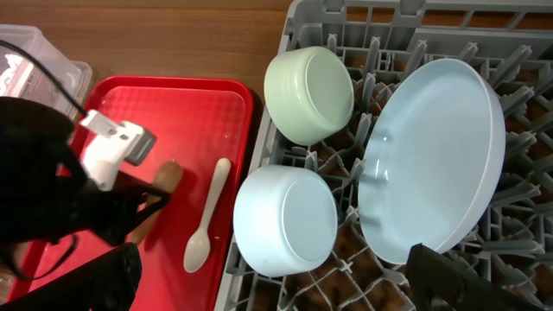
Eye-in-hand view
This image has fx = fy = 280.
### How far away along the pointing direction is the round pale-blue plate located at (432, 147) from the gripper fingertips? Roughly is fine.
18 cm

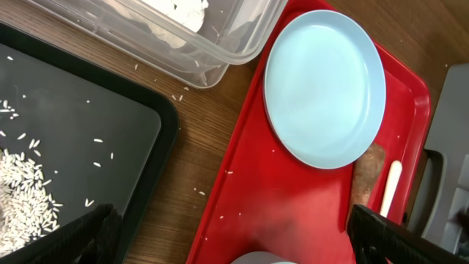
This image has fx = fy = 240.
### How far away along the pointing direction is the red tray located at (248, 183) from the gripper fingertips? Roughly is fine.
14 cm

